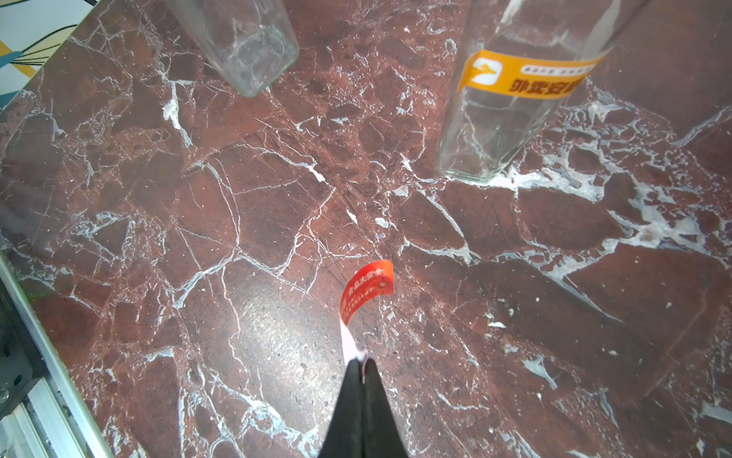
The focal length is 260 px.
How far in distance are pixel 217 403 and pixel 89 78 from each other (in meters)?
0.411

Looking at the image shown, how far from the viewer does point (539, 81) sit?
10.8 centimetres

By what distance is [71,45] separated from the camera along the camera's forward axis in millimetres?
352

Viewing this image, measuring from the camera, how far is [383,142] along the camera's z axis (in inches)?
9.68

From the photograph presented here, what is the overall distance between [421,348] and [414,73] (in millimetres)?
237

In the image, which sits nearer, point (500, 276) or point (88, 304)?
point (500, 276)

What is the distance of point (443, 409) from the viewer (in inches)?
7.77

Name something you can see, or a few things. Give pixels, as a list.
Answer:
- red label (366, 291)

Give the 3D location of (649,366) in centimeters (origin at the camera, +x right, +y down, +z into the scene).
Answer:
(20.4, 9.2, 18.0)

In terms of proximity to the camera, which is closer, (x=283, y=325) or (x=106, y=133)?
(x=283, y=325)

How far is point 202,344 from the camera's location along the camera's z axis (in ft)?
0.789

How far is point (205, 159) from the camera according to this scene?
0.912ft

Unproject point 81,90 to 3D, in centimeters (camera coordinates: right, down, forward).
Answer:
(-36.1, -16.3, 33.2)

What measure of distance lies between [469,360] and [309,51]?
1.048 ft

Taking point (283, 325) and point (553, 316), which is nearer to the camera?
point (553, 316)

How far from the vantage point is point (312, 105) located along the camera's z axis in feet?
0.877

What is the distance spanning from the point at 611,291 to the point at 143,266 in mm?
420

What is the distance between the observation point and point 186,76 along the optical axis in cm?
30.5
